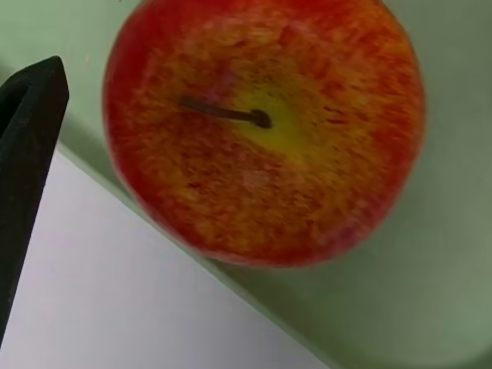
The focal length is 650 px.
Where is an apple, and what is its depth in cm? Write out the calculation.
Location: (265, 87)
Opposite edges: (117, 36), (405, 180)
Apparent size = √((405 - 117)² + (180 - 36)²) = 322 px
True size ≈ 7.2 cm
Depth = focal length · true size / apparent size = 650 · 7.2 / 322 = 14.5 cm
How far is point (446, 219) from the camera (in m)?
0.20
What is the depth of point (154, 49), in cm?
14.2
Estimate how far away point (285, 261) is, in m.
0.15
